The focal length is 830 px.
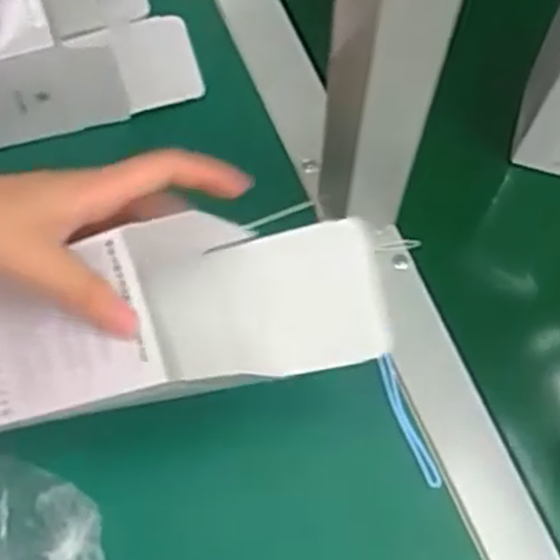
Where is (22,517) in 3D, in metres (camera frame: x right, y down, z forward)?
(-0.147, 0.137, 0.470)

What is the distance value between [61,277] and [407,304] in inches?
9.82

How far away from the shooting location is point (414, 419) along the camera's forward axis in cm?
50.2

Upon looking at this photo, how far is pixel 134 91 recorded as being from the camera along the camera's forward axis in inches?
22.83

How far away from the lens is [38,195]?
0.363m

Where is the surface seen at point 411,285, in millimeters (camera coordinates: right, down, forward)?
(84, 5, 537)

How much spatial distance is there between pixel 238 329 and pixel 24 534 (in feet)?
0.576

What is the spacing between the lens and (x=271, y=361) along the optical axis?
42.2 cm

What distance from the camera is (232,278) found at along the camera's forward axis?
1.411ft

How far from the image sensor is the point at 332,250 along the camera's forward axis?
40.3cm

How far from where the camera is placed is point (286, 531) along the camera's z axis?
51.7 cm

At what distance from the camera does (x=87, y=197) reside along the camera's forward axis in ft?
1.210

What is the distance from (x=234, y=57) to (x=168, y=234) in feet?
0.682

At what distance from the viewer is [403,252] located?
53.4 centimetres

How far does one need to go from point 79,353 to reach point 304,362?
4.34 inches

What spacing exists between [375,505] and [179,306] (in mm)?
182

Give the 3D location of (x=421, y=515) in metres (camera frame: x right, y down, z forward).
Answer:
(0.087, 0.146, 0.501)
